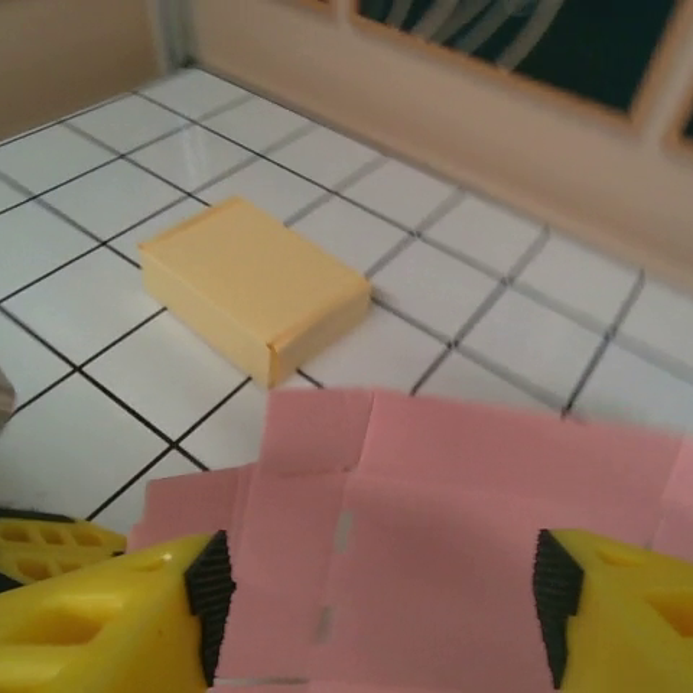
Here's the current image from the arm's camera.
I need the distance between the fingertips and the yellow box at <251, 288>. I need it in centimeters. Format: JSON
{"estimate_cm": 34.6}

